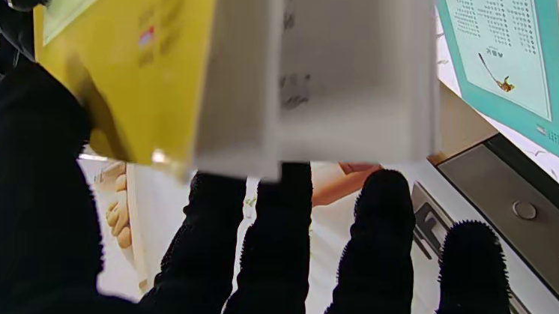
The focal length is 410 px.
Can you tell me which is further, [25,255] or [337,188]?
[337,188]

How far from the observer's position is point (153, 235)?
0.743 meters

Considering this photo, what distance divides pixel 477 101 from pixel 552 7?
0.533 feet

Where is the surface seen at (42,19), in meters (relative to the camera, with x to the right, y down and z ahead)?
(-0.078, -0.045, 0.130)

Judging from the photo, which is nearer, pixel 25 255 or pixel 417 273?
pixel 25 255

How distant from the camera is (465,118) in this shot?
0.644 meters

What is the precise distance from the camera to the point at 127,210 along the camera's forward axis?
2.656 ft

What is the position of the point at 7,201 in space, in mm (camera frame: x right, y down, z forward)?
(-43, 7, 63)

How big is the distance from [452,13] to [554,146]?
14.1 cm

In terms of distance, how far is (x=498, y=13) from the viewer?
306 mm

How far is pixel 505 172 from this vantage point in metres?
0.569

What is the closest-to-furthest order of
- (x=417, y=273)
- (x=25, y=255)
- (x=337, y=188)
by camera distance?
(x=25, y=255) < (x=417, y=273) < (x=337, y=188)

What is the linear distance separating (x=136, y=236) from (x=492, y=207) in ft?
1.929

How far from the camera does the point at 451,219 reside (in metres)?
0.558

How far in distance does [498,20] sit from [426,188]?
32.8cm

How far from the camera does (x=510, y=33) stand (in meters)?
0.306

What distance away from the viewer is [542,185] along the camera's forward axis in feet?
1.766

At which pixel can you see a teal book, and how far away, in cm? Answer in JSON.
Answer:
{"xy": [504, 17], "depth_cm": 30.4}
